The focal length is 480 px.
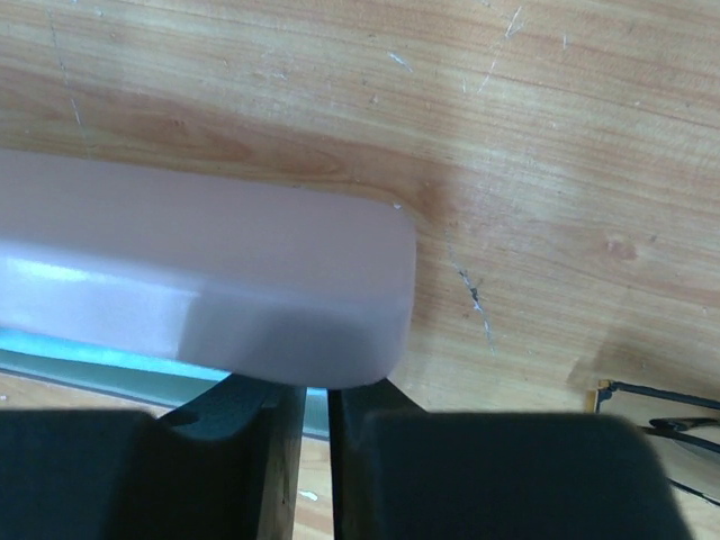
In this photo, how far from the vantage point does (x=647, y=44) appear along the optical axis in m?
0.121

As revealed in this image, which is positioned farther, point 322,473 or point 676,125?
point 322,473

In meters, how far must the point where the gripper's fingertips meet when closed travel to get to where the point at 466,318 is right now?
0.047

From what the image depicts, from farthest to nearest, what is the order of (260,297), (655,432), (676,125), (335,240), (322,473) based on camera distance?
(322,473) > (655,432) > (676,125) > (335,240) > (260,297)

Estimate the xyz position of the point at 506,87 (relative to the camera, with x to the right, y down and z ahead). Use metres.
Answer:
(0.038, -0.048, 0.128)

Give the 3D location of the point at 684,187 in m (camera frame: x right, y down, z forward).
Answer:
(0.086, -0.022, 0.132)

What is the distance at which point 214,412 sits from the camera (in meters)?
0.077

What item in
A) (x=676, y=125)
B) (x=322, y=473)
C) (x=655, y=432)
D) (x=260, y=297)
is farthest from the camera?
(x=322, y=473)

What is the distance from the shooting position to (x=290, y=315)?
68 millimetres

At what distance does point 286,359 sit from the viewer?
0.070 metres

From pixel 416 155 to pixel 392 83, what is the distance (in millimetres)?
21

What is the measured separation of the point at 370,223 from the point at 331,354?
48mm

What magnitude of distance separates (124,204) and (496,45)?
98 millimetres

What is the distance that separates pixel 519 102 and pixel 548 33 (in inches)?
0.69

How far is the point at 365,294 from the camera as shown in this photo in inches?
2.82

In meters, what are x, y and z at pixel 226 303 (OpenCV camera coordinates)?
(-0.019, 0.005, 0.068)

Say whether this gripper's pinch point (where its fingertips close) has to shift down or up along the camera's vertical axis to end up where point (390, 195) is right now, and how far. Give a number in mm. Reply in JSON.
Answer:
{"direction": "up", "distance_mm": 41}

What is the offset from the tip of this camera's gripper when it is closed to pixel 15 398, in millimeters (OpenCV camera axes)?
(-129, 35, 43)

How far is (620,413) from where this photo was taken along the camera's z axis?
0.158m

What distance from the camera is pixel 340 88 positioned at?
0.133 m

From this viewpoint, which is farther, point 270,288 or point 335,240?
point 335,240

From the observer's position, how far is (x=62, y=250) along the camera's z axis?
0.227ft

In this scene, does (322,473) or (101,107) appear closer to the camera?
(101,107)

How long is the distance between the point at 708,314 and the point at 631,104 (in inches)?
2.57

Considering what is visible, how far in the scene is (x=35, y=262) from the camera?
2.68 inches

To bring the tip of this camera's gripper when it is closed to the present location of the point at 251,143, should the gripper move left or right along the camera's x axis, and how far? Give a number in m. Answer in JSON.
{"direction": "left", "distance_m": 0.019}
